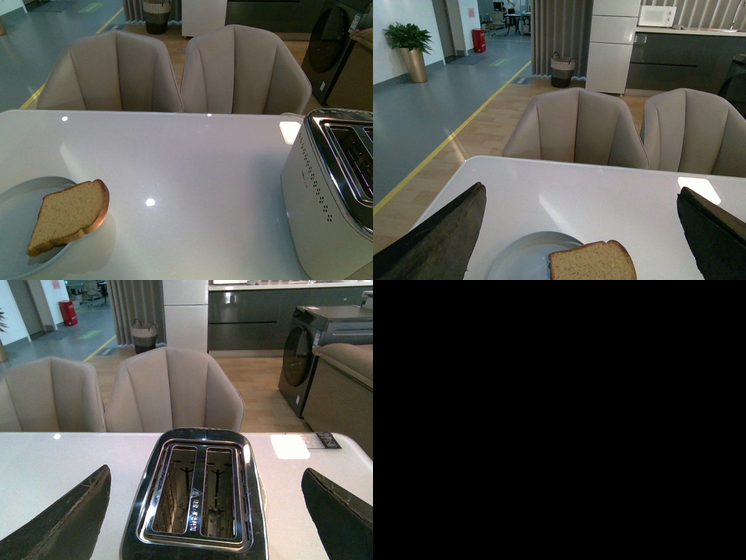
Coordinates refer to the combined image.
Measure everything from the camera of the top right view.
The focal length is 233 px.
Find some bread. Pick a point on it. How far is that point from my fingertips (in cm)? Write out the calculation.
Where the fingertips would meet: at (579, 192), depth ≈ 10.2 cm
Bread: at (591, 262), depth ≈ 39.5 cm
Ahead = object depth - fingertip depth = 39.5 - 10.2 = 29.3 cm
Right of the fingertips ≈ 4.7 cm
Down from the fingertips ≈ 18.2 cm
Distance = sqrt(ahead^2 + right^2 + down^2) = sqrt(29.3^2 + 4.7^2 + 18.2^2) = 34.8 cm
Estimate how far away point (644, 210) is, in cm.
57.7
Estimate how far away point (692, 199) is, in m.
0.089
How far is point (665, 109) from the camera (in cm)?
82.7
